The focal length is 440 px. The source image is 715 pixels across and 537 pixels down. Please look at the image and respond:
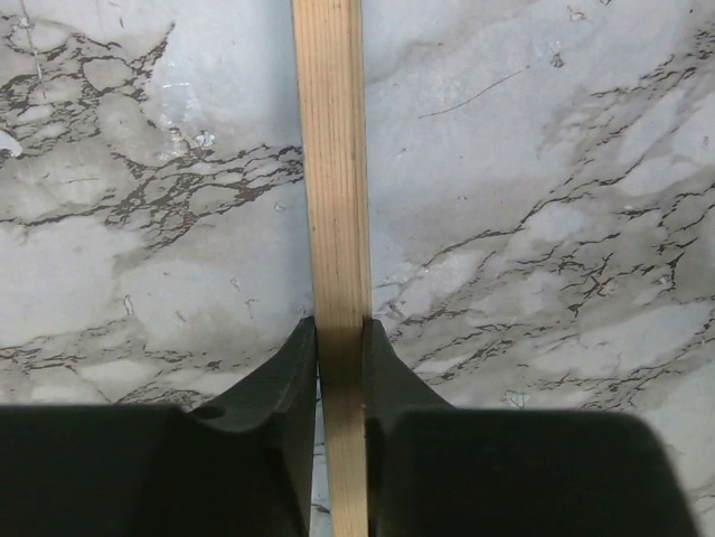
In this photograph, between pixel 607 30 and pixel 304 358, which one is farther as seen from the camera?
pixel 607 30

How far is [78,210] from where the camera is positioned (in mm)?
133

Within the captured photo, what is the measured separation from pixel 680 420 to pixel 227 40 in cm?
23.0

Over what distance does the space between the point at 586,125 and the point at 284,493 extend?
0.143m

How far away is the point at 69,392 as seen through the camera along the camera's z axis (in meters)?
0.149

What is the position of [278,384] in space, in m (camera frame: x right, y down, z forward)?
(-0.016, 0.024, 0.090)

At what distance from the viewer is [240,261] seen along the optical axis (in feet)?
0.471

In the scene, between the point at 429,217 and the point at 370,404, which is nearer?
the point at 370,404

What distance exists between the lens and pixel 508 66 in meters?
0.136

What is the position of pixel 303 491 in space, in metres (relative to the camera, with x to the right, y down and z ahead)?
(-0.012, 0.049, 0.094)

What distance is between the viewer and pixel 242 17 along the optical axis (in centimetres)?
12.4

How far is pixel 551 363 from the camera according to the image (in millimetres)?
170

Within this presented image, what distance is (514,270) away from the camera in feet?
0.515

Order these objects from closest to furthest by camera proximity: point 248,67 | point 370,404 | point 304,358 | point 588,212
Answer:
point 370,404, point 304,358, point 248,67, point 588,212

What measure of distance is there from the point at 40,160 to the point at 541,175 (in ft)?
0.512

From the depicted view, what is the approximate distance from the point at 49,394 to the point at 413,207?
0.456ft

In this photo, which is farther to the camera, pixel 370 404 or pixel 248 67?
pixel 248 67

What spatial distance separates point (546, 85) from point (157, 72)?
0.119 m

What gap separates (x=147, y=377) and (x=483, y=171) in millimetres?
135

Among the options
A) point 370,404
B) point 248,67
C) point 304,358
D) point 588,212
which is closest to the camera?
point 370,404

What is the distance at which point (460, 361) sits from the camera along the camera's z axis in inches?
6.51

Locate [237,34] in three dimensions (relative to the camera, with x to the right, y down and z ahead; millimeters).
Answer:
(-34, -67, 125)

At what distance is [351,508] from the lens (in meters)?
0.155
